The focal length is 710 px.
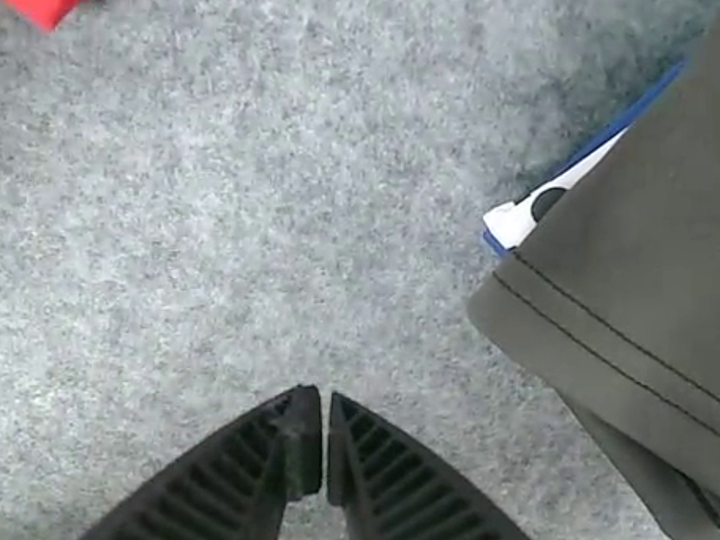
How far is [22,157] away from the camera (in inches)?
8.42

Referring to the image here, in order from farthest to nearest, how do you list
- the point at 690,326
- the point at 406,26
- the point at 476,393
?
the point at 476,393, the point at 406,26, the point at 690,326

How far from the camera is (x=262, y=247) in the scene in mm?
223

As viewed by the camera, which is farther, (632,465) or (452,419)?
(452,419)

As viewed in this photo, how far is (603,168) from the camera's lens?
6.11 inches

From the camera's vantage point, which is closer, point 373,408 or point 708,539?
point 708,539

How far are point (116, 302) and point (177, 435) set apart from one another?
2.04 inches

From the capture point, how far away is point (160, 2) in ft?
0.653

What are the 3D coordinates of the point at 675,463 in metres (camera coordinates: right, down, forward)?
(0.072, 0.044, 0.160)

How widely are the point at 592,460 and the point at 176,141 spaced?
0.577 feet

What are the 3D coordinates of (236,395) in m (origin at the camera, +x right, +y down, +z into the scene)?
(-0.042, 0.043, 0.241)

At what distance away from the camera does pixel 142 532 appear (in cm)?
9.1

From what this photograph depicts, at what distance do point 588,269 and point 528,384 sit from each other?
93 mm

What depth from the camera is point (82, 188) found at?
0.217m

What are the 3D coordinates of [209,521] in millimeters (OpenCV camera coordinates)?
(-20, 34, 96)

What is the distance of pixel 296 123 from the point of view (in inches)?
8.26

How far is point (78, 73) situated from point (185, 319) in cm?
8.0

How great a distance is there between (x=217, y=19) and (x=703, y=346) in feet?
0.493

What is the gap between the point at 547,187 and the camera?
18.8cm

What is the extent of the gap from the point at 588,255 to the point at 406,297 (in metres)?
0.082

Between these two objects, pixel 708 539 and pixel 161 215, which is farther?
pixel 161 215

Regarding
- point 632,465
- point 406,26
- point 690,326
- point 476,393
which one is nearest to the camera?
point 690,326

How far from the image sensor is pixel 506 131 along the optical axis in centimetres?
21.0
